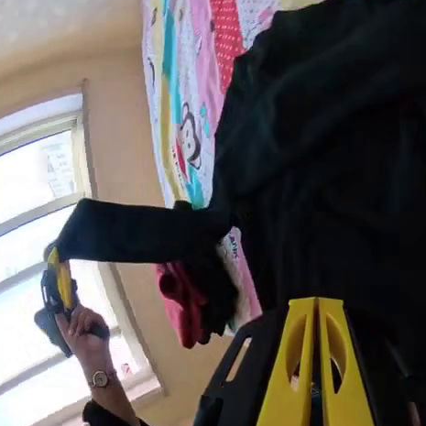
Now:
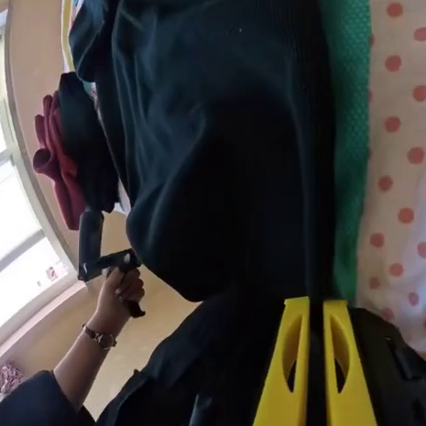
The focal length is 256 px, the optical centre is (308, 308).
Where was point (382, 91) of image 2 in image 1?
out of view
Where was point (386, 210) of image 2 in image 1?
out of view
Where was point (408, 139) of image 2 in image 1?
out of view
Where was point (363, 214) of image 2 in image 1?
out of view
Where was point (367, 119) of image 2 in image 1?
out of view
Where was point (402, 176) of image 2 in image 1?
out of view
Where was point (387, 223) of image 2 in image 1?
out of view
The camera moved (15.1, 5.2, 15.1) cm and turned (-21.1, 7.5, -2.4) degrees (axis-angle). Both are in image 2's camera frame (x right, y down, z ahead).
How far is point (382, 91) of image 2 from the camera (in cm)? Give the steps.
Match in image 1: out of view, so can't triangulate
Depth by eye: about 9.2 cm
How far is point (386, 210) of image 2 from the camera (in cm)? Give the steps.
Match in image 1: out of view, so can't triangulate
Depth by eye: about 12.4 cm
